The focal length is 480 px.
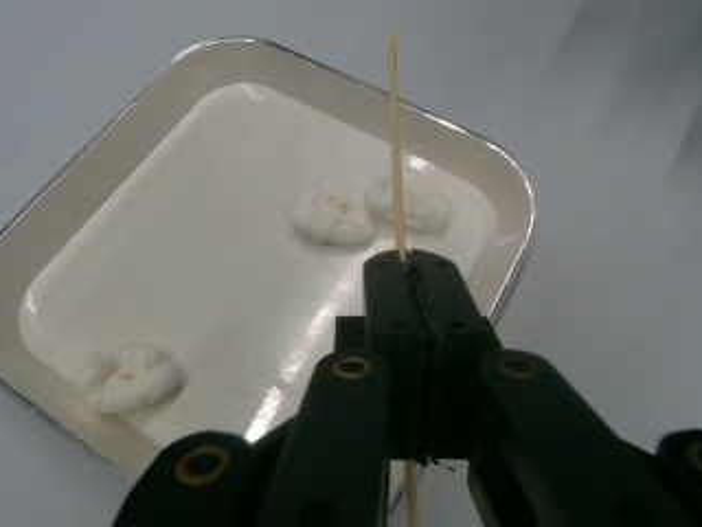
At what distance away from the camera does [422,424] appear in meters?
0.08

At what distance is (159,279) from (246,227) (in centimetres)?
3.6

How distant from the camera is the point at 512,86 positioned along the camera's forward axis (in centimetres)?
20.4

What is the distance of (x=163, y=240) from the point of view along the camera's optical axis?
174mm

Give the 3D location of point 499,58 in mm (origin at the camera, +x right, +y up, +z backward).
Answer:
(66, 92, -211)

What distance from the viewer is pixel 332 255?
171mm

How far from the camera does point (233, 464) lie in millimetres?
57

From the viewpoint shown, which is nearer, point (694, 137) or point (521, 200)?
point (521, 200)

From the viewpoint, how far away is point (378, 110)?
0.598 feet

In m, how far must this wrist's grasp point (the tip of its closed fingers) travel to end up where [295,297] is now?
0.06

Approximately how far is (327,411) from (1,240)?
146 mm

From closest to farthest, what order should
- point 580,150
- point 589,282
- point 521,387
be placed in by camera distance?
1. point 521,387
2. point 589,282
3. point 580,150

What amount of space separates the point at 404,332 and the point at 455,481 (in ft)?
0.28

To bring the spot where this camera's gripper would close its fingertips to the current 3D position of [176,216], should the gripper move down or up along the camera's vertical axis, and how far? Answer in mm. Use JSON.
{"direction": "up", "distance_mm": 25}

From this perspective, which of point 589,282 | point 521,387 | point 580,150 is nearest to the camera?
point 521,387

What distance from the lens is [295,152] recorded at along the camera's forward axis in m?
0.19

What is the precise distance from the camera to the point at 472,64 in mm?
210

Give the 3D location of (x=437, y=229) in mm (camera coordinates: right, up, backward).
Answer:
(31, 12, -172)

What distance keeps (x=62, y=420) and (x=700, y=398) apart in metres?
0.20

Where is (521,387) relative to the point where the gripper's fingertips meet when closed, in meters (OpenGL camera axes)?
(0.013, -0.010, 0.047)

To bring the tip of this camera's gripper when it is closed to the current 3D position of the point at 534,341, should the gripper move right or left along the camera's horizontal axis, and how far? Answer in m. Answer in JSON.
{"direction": "right", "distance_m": 0.051}

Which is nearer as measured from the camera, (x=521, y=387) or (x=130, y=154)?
(x=521, y=387)

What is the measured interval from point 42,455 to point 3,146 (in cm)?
12.5

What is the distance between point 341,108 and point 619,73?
12.5 centimetres

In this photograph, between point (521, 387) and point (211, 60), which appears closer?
point (521, 387)

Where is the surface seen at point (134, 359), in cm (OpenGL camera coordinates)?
(-6.6, -2.9, -14.6)

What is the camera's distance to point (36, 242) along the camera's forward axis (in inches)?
6.45
